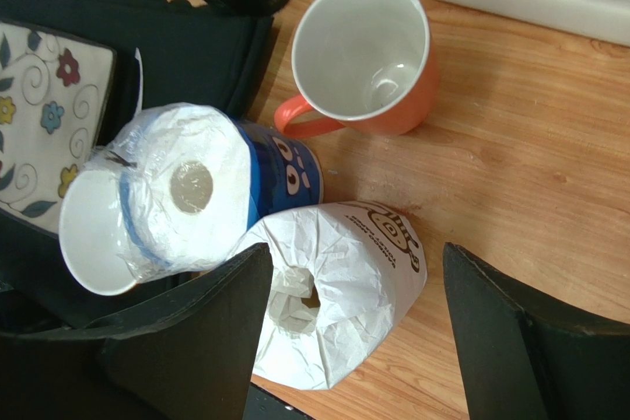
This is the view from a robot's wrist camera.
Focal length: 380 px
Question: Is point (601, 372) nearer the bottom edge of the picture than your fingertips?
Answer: Yes.

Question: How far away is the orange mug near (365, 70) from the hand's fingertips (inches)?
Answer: Around 7.4in.

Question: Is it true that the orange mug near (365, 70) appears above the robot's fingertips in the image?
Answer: Yes.

